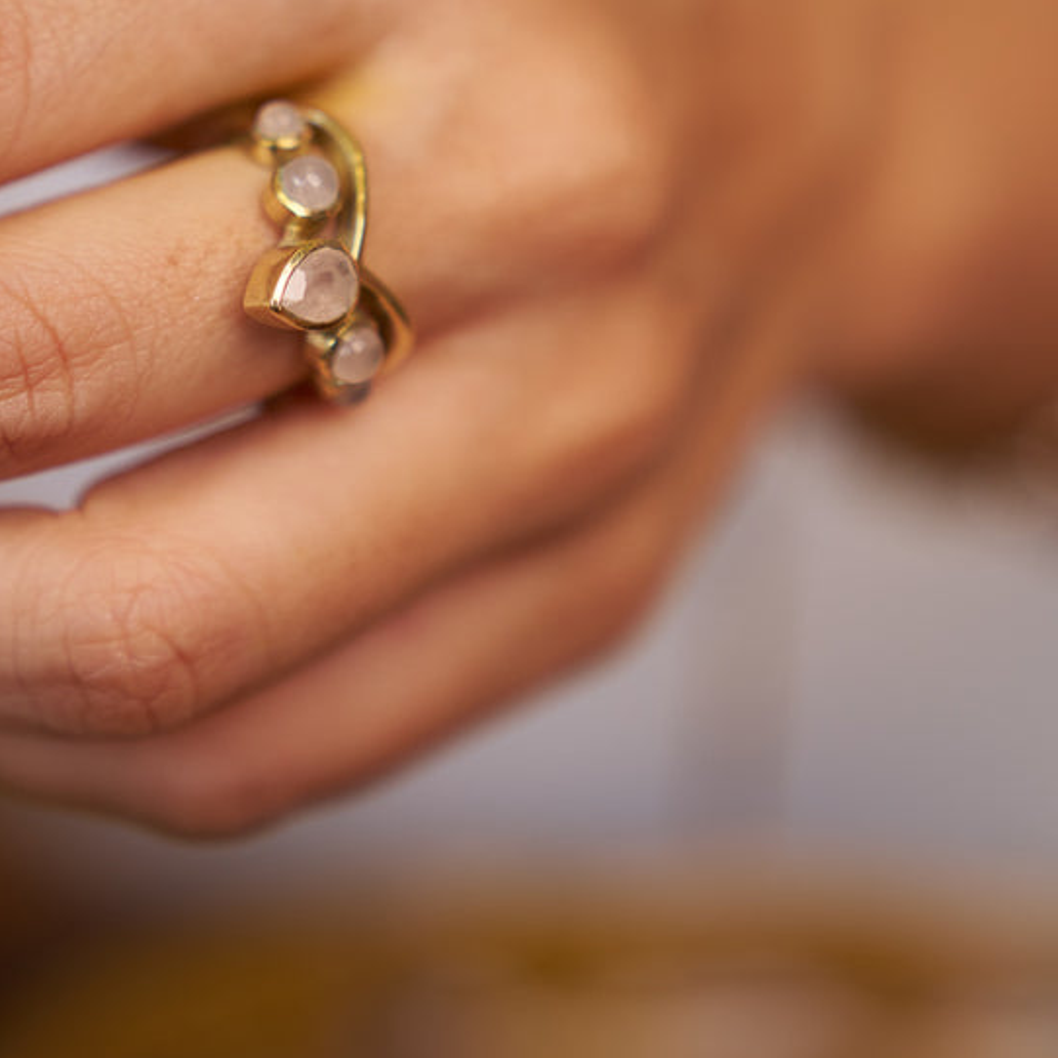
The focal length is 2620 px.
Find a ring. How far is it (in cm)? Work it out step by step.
Position in the image: (321, 252)
Edge pixels: (287, 100), (356, 401)
Size in the image = √((356 − 287)² + (401 − 100)²) = 309 px
Real size ≈ 2.1 cm
Depth = focal length × real size / size in the image = 2620 × 2.1 / 309 = 17.8 cm
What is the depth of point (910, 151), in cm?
24.2
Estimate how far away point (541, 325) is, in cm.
19.7
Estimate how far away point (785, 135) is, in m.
0.224
